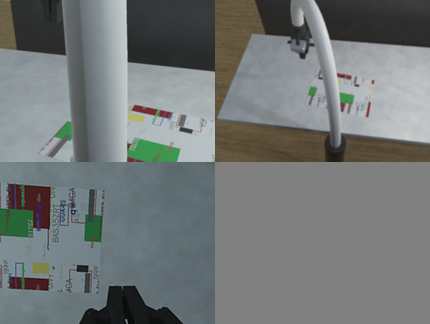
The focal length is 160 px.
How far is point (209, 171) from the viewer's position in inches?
11.95

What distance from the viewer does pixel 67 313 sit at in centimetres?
34.4

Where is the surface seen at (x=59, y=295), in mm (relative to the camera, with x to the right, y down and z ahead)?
(-100, 110, 338)

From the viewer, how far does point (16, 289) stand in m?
0.337

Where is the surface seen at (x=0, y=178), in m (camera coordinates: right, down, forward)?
(-0.203, -0.121, 0.307)

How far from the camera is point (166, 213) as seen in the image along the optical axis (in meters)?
0.315

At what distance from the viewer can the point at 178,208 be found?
313 mm

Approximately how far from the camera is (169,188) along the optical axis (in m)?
0.308

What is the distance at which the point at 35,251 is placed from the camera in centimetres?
32.6

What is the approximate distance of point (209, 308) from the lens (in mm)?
341

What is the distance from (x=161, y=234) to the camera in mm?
320
